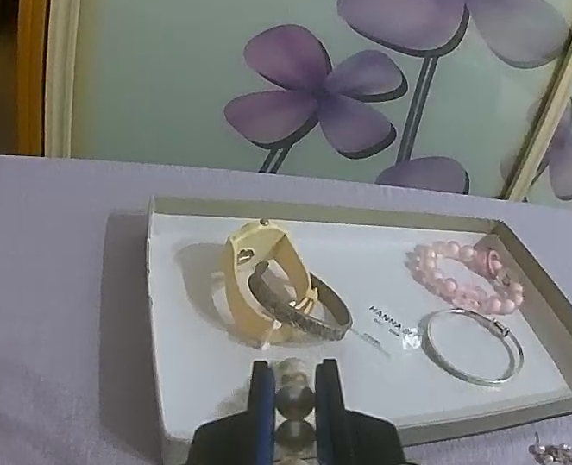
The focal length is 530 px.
1. If you measured from the camera, would the spot at pixel (x=535, y=405) or the spot at pixel (x=551, y=224) be closer?
The spot at pixel (x=535, y=405).
2. Find the distance between the spot at pixel (x=140, y=131) and the camera. Give it in millimetres.
763 mm.
3. How far off is the spot at pixel (x=381, y=230) from whoever took this picture? Give it in millimetres.
410 mm.
4. Estimate, in the real 3D scene, the distance from the spot at pixel (x=140, y=131) to the spot at pixel (x=381, y=230). Give it in millimetres.
482 mm.
5. Compute the depth of the spot at pixel (x=568, y=167) in camera coordinates. Give it in millimetres.
1018 mm.
6. What's the z-distance of the spot at pixel (x=474, y=227) from the camera? Give it in millimetres.
433 mm.
7. the depth at the spot at pixel (x=546, y=91)? Give it in millimetres.
854 mm.
8. What is the distance between the spot at pixel (x=535, y=405) and the spot at pixel (x=546, y=91), measured point to point? Give it in millimetres.
763 mm.
